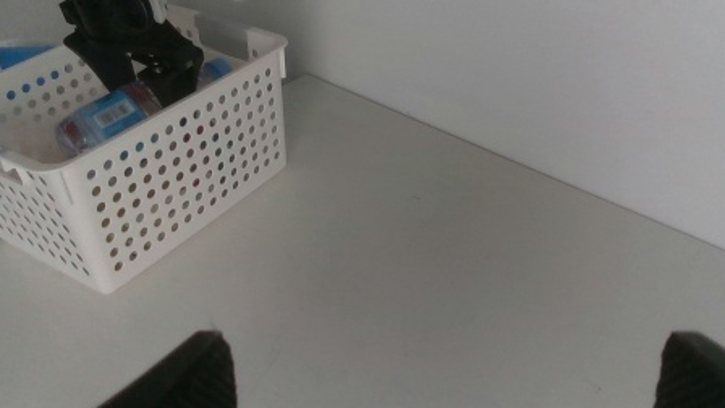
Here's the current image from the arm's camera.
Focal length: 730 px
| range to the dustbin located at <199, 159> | 667 millimetres |
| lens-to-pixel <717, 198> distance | 622 millimetres |
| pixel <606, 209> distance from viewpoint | 727 millimetres |
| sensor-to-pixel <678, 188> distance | 643 millimetres |
